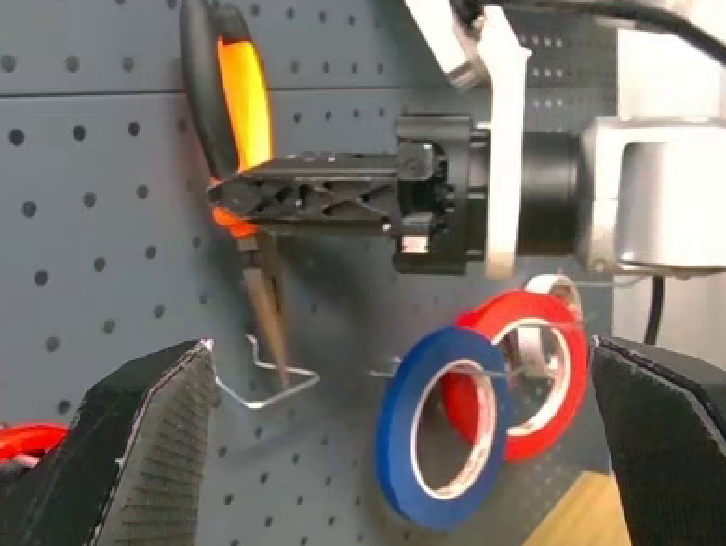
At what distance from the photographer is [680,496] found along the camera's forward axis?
0.080 metres

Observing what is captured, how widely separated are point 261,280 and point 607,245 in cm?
13.6

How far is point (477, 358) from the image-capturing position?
1.401 feet

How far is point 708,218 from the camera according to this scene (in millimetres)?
257

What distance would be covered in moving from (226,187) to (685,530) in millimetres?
227

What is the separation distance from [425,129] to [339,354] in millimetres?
146

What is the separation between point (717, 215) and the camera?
25.6cm

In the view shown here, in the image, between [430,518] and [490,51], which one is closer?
[490,51]

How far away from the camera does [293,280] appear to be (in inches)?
13.67

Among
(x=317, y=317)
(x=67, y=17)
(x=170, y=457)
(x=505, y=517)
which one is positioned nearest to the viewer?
(x=170, y=457)

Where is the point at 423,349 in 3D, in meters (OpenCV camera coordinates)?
(0.032, 0.041, 0.392)

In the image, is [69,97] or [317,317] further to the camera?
[317,317]

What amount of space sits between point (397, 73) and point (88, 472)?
1.199 feet

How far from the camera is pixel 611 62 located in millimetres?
670

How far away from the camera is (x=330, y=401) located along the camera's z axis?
37.5 cm

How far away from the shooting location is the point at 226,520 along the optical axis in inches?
12.76

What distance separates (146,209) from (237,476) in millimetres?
129

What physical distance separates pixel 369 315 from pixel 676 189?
0.179m

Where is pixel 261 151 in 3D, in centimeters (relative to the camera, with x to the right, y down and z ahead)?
(-4.0, -4.8, 29.0)

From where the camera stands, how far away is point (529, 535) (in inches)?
24.45

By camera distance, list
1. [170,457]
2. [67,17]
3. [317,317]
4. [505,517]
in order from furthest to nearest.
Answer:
1. [505,517]
2. [317,317]
3. [67,17]
4. [170,457]

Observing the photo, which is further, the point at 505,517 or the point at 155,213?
the point at 505,517

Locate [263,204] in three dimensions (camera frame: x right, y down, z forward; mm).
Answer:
(-38, -26, 277)
